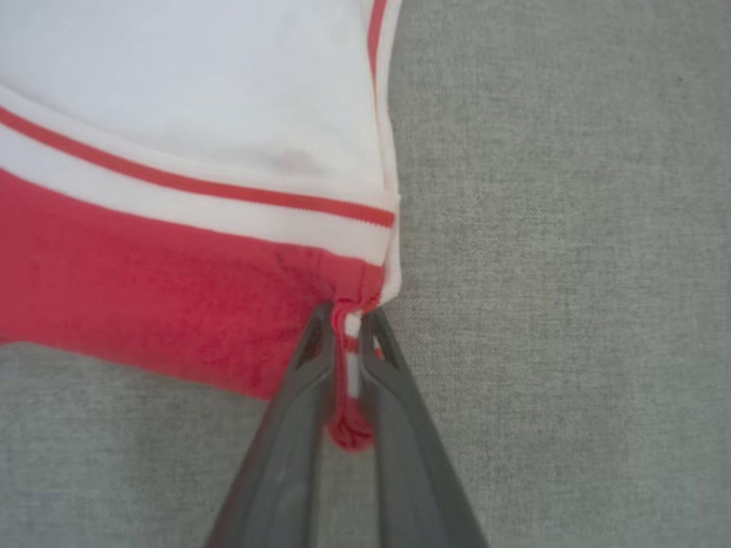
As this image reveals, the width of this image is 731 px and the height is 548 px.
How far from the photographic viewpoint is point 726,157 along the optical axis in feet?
0.415

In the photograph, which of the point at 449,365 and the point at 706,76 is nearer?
the point at 449,365

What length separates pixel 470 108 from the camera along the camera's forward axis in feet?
0.381

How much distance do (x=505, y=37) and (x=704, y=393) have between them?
0.427 feet

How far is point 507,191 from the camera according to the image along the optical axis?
11.4cm

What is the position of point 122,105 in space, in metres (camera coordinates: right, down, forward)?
(-0.068, -0.047, 0.105)

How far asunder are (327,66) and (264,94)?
0.065 feet

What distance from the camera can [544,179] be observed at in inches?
4.55

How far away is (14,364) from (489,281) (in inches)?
5.28

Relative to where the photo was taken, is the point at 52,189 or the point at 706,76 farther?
the point at 706,76

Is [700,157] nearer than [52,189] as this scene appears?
No

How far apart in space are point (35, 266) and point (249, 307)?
0.056 metres

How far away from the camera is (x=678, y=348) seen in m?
0.115

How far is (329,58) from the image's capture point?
11.2cm

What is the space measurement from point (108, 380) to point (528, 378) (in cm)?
11.9

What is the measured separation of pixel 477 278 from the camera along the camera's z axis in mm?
110

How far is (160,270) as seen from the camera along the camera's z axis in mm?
99

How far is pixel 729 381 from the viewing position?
0.116m

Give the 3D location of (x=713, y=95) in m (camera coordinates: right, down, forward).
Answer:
(0.121, -0.062, 0.130)

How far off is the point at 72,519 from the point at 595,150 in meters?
0.188

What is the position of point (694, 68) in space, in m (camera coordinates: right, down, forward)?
(0.114, -0.072, 0.130)
